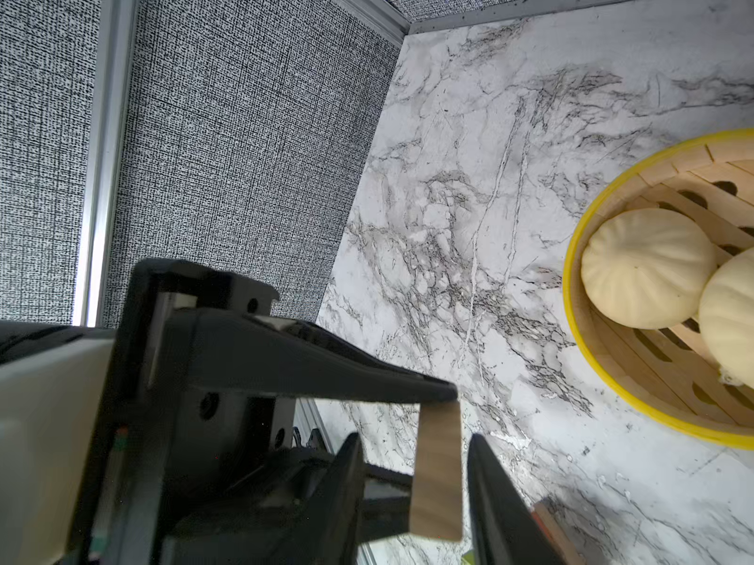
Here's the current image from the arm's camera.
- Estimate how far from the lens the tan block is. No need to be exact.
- 4 inches.
